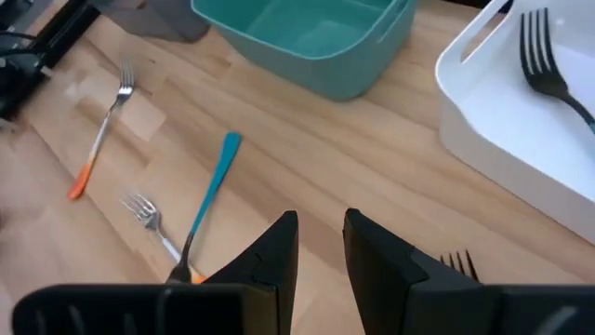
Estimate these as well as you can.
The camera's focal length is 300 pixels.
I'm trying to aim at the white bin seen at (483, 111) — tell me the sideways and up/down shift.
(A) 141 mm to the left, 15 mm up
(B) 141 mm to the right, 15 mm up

(B) 141 mm to the right, 15 mm up

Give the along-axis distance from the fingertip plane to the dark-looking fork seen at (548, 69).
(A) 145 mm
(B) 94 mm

(A) 145 mm

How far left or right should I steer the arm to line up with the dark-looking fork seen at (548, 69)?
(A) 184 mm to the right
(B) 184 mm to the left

(A) 184 mm to the right

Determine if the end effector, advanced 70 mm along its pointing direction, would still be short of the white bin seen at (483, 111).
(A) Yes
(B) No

(A) Yes

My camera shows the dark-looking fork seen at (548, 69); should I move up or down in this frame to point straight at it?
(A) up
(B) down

(A) up

